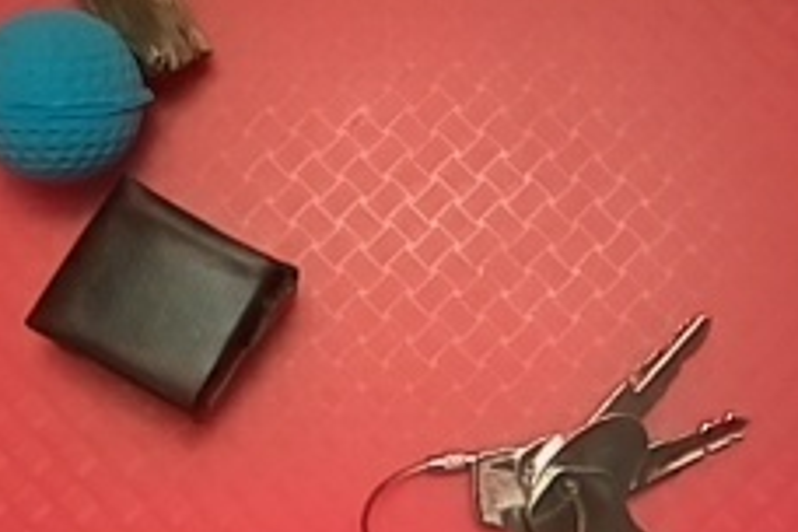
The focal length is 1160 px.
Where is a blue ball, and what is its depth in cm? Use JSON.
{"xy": [54, 89], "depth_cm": 26.4}
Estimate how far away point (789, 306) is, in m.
0.290
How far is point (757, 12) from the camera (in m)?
0.298
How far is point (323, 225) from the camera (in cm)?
29.5
